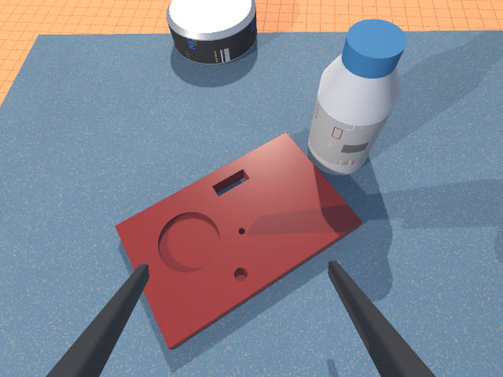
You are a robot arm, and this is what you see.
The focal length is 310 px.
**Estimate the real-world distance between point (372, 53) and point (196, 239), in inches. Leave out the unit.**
6.0

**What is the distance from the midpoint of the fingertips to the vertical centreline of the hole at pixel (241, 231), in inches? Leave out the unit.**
1.3

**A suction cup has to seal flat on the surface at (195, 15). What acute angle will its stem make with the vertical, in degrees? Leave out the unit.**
0

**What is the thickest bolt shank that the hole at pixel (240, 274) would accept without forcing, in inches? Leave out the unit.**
0.3

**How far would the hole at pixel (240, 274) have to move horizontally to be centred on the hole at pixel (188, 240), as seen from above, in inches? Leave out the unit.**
1.7

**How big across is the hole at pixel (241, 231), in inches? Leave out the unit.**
0.2

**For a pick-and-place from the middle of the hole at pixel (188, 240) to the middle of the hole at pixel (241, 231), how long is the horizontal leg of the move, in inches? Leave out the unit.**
1.4

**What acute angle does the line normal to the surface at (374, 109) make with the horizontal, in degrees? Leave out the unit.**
27

